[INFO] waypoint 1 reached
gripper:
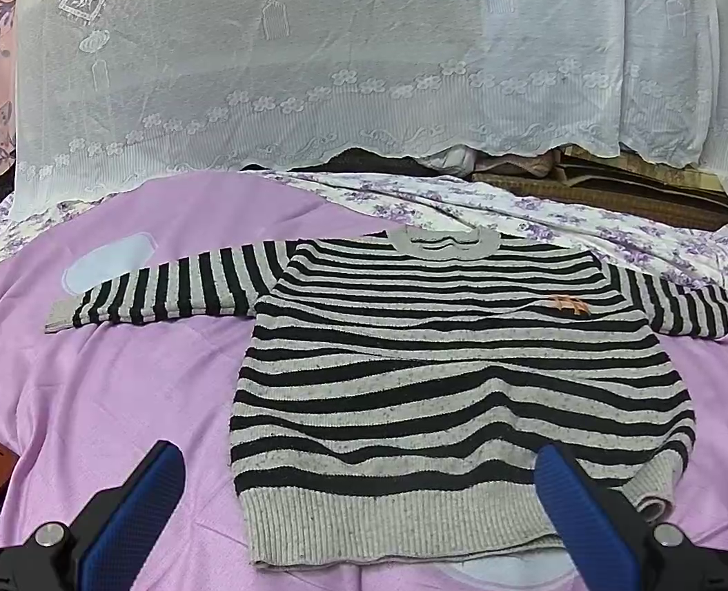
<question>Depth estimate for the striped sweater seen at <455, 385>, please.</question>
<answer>0.314 m</answer>
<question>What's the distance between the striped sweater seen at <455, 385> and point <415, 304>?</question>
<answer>0.143 m</answer>
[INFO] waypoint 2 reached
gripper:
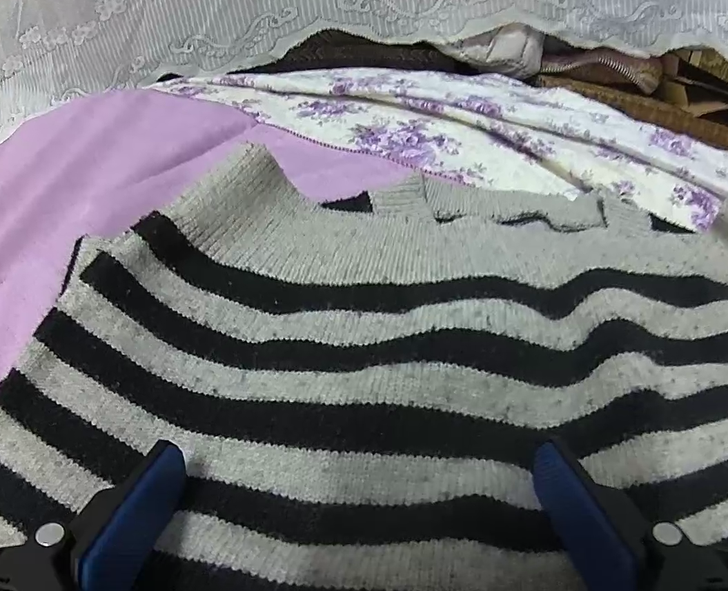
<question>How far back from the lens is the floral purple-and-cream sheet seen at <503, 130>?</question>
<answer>0.274 m</answer>
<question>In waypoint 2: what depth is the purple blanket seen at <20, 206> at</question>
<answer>0.243 m</answer>
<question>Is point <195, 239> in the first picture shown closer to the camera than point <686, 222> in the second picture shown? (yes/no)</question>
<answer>No</answer>
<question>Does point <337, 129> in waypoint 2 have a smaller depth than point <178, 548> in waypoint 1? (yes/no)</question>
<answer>No</answer>
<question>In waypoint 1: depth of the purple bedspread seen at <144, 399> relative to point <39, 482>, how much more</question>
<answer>0.089 m</answer>
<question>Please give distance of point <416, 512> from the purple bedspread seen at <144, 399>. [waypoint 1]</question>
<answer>0.233 m</answer>
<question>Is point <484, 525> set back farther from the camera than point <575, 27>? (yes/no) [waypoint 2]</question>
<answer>No</answer>
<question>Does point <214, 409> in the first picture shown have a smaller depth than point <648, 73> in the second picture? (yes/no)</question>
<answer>Yes</answer>
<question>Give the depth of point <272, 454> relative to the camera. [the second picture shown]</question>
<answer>0.112 m</answer>
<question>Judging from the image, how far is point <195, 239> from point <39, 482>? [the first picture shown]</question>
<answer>0.413 m</answer>
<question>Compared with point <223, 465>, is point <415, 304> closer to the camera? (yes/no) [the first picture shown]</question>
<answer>No</answer>
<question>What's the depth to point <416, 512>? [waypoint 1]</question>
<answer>0.235 m</answer>
